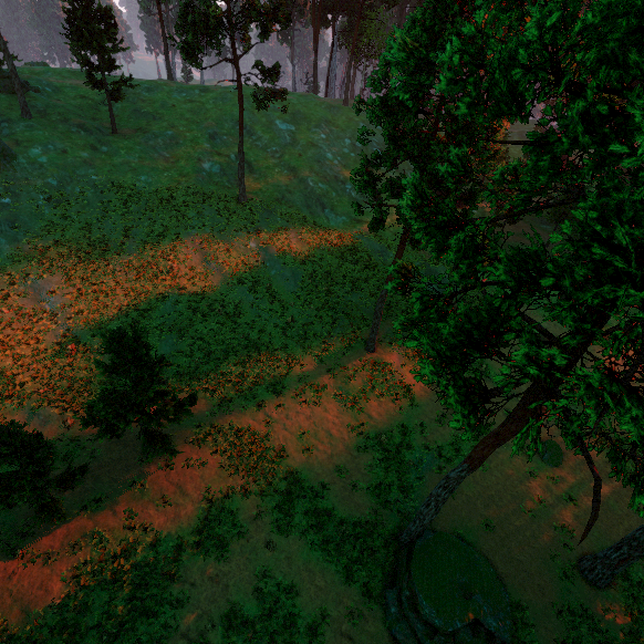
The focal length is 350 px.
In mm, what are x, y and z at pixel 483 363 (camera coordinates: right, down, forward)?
(13246, 3462, 28660)

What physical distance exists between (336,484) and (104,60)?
41582 millimetres

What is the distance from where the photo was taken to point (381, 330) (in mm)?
29931

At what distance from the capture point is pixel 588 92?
4954 millimetres

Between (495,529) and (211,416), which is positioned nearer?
(495,529)

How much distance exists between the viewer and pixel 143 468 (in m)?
19.1

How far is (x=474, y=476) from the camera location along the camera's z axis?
2140 cm

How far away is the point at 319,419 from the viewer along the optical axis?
917 inches

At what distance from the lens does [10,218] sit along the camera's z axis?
92.2ft

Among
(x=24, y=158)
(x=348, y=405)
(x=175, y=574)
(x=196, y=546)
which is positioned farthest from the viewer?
(x=24, y=158)

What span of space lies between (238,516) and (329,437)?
22.7 ft

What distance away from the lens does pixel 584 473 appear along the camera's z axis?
2205 centimetres

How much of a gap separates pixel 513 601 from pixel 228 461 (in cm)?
1618

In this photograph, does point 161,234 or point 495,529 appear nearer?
point 495,529

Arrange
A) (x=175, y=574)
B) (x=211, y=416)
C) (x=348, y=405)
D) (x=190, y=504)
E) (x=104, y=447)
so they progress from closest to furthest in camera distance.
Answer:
(x=175, y=574) < (x=190, y=504) < (x=104, y=447) < (x=211, y=416) < (x=348, y=405)

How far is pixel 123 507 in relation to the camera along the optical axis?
684 inches

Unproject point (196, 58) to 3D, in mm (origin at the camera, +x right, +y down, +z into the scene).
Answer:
(-10135, -21310, 29549)

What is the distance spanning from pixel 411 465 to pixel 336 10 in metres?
75.5

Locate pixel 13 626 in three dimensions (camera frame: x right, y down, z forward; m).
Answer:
(-11.52, 11.44, 13.26)

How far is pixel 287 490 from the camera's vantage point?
19.5 metres

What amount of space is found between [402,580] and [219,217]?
31.8m

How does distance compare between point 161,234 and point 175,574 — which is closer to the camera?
point 175,574

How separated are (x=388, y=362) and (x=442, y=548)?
13035 mm
